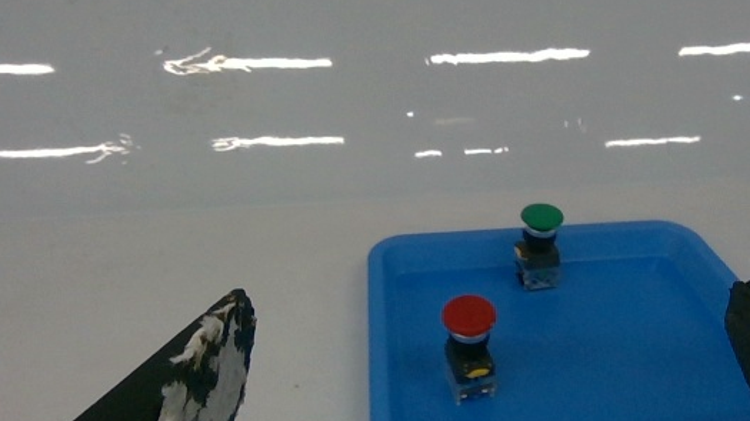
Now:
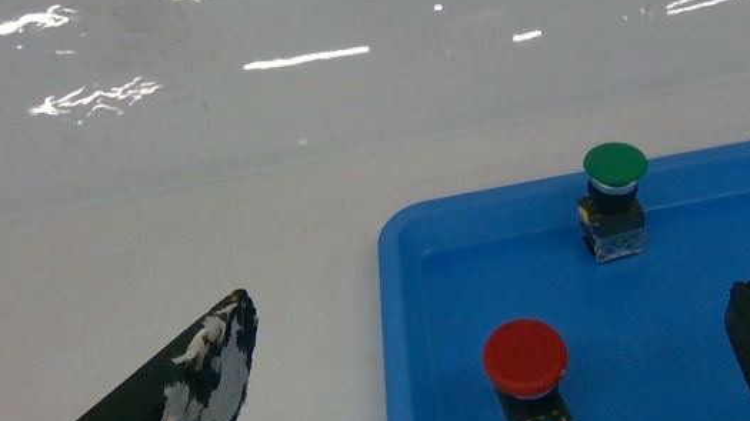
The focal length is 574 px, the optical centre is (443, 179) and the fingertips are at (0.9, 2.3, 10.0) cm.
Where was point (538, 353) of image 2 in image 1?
[477, 313]
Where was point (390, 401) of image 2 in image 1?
[372, 351]
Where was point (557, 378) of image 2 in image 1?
[488, 330]
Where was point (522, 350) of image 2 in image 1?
[467, 311]
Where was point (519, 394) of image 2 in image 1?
[462, 338]
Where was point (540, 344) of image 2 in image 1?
[479, 309]
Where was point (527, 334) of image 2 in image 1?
[471, 303]
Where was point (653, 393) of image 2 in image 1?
[553, 370]
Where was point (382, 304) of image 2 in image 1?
[370, 294]
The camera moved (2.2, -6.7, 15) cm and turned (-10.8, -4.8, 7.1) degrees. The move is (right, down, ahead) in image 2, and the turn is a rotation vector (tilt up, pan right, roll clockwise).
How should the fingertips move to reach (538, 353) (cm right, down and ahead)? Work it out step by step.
Match in image 1: (477, 313)
Lens distortion: small
Corrected for the turn = (477, 313) rotated by (10.8, 4.8, -7.1) degrees = (534, 195)
Parallax in y = 195 - 353 = -158 px
Pixels from centre = 195 - 179 = 16 px
Depth = (focal length · move down - pixels from centre · move ahead) / parallax = (574 · (-6.7) - 16 · 15) / (-158) = (-3845.8 - 240) / (-158) = -4085.8 / (-158) = 25.9 cm
Right of the camera = (x - centre x) · depth / focal length = (538 - 443) · 25.9 / 574 = 4.3 cm
Down from the camera = (y - centre y) · depth / focal length = (353 - 179) · 25.9 / 574 = 7.9 cm
Offset = (right, down, depth) - fingertips = (4.3, 7.9, 25.9) - (0.9, 2.3, 10.0) = (3.4, 5.6, 15.9) cm
Would closing now pinch that exact spot? no
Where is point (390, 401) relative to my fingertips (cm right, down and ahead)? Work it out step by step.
Match in image 1: (372, 351)
Lens distortion: small
Corrected for the turn = (372, 351) rotated by (10.8, 4.8, -7.1) degrees = (436, 242)
Parallax in y = 242 - 401 = -159 px
Pixels from centre = 242 - 179 = 63 px
Depth = (focal length · move down - pixels from centre · move ahead) / parallax = (574 · (-6.7) - 63 · 15) / (-159) = (-3845.8 - 945) / (-159) = -4790.8 / (-159) = 30.1 cm
Right of the camera = (x - centre x) · depth / focal length = (390 - 443) · 30.1 / 574 = -2.8 cm
Down from the camera = (y - centre y) · depth / focal length = (401 - 179) · 30.1 / 574 = 11.6 cm
Offset = (right, down, depth) - fingertips = (-2.8, 11.6, 30.1) - (0.9, 2.3, 10.0) = (-3.7, 9.3, 20.1) cm
Would closing now pinch that exact spot? no
